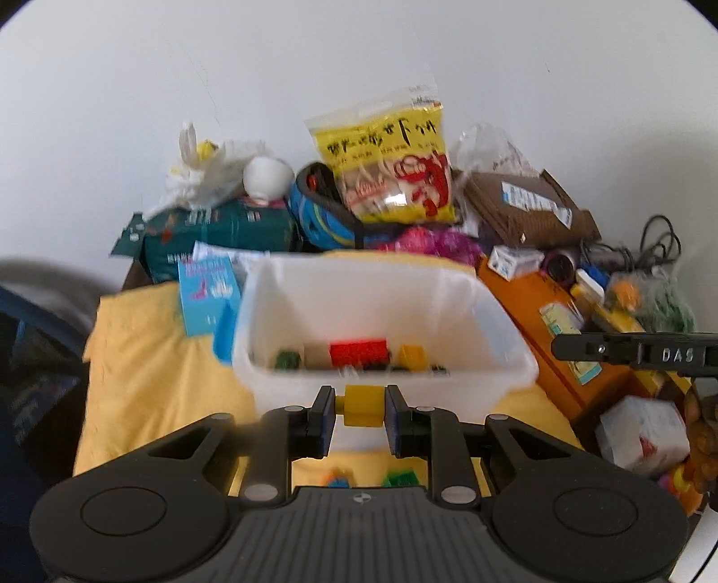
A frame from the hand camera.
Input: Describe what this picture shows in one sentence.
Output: A black robot gripper is in front of a white bin with colored blocks inside, set on a yellow cloth with bags, packages and other clutter around it.
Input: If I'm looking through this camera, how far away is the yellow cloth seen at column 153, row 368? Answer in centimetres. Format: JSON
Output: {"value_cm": 34.1}
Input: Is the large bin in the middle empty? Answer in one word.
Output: No
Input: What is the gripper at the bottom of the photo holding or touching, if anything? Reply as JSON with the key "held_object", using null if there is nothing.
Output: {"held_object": "yellow block"}
